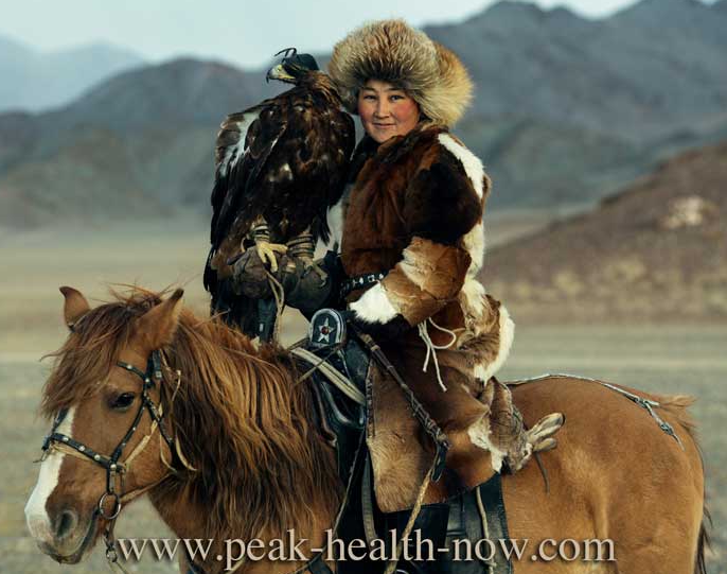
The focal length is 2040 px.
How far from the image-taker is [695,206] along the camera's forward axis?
2455 inches

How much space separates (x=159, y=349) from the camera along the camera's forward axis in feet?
18.7

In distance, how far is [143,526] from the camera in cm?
1662

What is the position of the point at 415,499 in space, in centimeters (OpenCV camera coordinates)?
(16, 64, 616)

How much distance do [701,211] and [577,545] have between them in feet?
186

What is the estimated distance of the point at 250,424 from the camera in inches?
238

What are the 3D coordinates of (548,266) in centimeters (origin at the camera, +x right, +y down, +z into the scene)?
(542, -59, 5969)

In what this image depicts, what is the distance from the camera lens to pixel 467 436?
637 cm

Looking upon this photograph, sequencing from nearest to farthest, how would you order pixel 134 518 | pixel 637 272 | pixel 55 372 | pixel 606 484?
1. pixel 55 372
2. pixel 606 484
3. pixel 134 518
4. pixel 637 272

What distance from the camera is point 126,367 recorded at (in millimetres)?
5578

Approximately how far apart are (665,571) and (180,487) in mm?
1652

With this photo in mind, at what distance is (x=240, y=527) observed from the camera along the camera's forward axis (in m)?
6.01

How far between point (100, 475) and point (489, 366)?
168 centimetres

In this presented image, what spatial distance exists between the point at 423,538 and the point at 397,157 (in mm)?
1248

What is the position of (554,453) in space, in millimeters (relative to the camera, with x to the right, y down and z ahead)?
(639, 556, 6798)

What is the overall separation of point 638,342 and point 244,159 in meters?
37.6

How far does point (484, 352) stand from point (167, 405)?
4.35ft

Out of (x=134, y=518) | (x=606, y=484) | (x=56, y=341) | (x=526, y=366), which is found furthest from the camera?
(x=56, y=341)

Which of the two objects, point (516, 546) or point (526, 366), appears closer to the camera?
point (516, 546)

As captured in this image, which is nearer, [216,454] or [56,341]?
[216,454]

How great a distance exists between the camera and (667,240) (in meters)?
59.9

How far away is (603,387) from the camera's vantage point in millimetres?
7349

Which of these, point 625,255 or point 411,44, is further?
point 625,255
